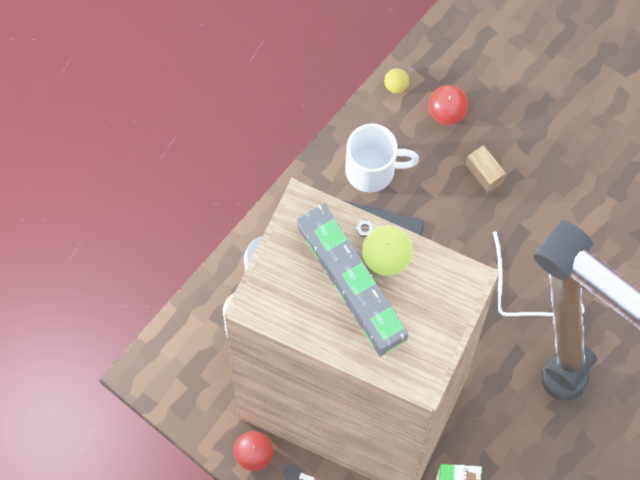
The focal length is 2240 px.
Depth estimate for the point at (262, 408), please.
1) 157 centimeters 2) 707 centimeters 3) 333 centimeters
3
The box at (352, 279) or the ball at (396, 80): which one is nearer the camera?
1) the box 2) the ball
1
In this image, which is closer: the point at (266, 252) or the block at (485, 168)?
1) the point at (266, 252) 2) the block at (485, 168)
1
Say whether the mug at (374, 158) is located less than 800 centimeters from the camera that shot this.
1) No 2) Yes
2
Is the point at (376, 162) less than 100 centimeters out from the lens?
1) Yes 2) No
2
Estimate depth: the point at (261, 456).
1) 342 centimeters 2) 527 centimeters 3) 221 centimeters 4) 813 centimeters
1
Could you check if the point at (74, 320) is closer to the camera than 800 centimeters?
1) Yes 2) No
1
